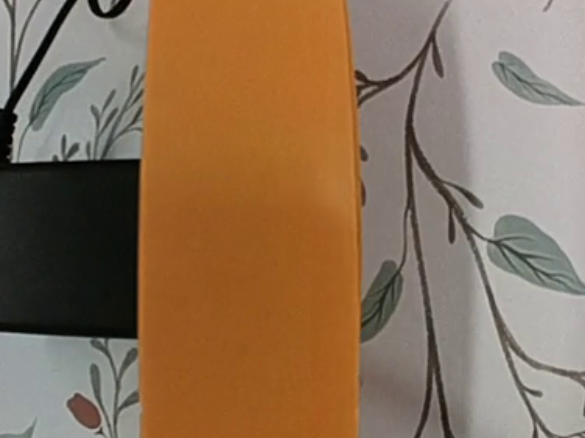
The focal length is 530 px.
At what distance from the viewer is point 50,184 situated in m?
0.093

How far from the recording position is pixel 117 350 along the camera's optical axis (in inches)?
4.90

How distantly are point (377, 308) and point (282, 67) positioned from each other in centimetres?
6.6

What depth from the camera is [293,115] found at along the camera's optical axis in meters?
0.075

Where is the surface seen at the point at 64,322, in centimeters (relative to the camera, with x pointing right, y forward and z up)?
(-4.2, 9.0, -1.9)

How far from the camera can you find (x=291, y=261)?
72 millimetres

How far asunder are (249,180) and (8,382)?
3.99 inches

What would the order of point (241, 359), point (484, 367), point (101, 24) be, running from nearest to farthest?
point (241, 359) → point (484, 367) → point (101, 24)

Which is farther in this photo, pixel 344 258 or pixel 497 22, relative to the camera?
pixel 497 22

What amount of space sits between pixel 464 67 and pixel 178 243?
94 millimetres

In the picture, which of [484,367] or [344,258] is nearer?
[344,258]

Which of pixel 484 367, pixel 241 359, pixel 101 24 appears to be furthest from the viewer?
pixel 101 24

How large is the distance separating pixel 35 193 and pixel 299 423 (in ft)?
0.211

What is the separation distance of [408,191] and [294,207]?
0.059m

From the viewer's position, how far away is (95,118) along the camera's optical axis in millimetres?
136

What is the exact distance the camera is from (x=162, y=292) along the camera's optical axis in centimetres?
7.1

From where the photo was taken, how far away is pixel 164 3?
76mm

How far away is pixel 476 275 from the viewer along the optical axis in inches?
4.74

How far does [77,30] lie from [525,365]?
15.3 cm

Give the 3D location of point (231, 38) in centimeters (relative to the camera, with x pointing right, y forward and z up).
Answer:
(-0.9, 7.6, 2.7)

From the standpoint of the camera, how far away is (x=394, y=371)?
0.118 meters

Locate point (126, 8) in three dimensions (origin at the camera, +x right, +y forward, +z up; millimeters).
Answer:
(-47, 142, 62)

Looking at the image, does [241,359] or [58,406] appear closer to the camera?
[241,359]
